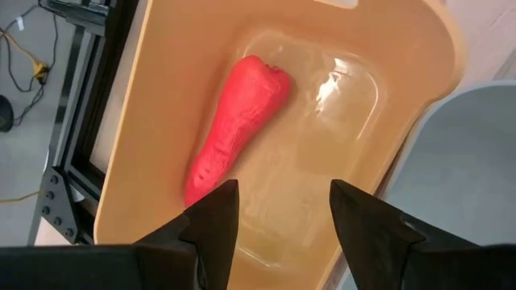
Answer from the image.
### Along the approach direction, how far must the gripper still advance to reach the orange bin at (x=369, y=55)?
3.1 in

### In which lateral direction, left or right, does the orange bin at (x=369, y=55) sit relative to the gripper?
Right

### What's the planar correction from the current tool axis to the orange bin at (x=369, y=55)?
Right by 2.3 in and up by 2.1 in

